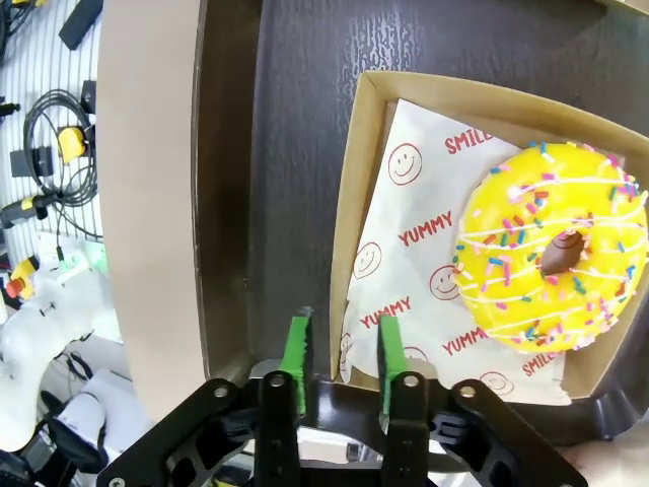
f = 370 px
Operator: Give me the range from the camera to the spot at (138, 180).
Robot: Approximately 16.5in.
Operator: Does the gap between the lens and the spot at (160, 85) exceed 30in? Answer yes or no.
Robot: No.
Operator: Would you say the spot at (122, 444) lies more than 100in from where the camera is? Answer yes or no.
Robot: No.
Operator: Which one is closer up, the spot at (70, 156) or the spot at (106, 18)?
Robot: Should be the spot at (106, 18).
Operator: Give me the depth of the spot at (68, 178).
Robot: Close to 23.2in.
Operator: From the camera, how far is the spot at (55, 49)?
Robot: Estimated at 19.7in.
